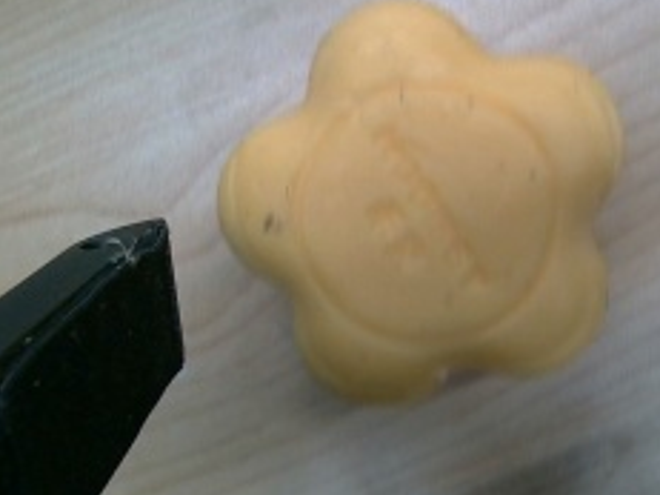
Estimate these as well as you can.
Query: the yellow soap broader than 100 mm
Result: no
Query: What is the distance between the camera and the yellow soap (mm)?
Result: 90
